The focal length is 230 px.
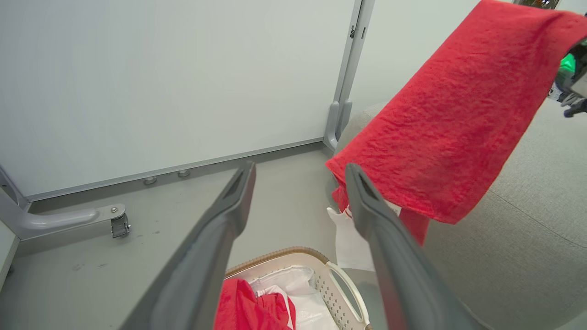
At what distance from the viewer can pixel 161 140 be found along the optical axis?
0.623 meters

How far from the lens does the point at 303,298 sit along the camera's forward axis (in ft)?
1.473

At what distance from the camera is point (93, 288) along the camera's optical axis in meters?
0.456

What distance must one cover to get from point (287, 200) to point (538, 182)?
590mm

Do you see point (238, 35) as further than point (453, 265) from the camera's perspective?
Yes

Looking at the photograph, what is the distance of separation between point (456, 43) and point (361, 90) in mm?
729

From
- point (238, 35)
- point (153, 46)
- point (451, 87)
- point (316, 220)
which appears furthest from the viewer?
point (316, 220)

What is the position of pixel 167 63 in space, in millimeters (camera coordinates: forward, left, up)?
(527, 306, 223)

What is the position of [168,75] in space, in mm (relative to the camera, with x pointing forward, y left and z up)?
(543, 311, 200)

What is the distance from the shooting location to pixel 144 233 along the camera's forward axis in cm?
57.9

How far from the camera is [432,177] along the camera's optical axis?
0.230m

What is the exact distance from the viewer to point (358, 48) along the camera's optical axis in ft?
2.576

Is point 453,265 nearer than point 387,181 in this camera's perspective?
No

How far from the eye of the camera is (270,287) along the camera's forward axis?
0.434 m

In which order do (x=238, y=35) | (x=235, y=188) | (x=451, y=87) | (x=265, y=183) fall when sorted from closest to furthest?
(x=235, y=188) < (x=451, y=87) < (x=238, y=35) < (x=265, y=183)

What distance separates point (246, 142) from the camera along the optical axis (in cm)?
76.9

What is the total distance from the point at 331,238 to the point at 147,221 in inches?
20.46

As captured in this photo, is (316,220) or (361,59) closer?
(316,220)

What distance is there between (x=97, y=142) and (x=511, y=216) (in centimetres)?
88.3

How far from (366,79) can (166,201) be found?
839 mm

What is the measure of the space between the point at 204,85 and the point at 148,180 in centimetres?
38.0

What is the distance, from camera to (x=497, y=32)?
184mm

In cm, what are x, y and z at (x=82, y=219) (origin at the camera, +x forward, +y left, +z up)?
(49.6, 49.4, -14.9)
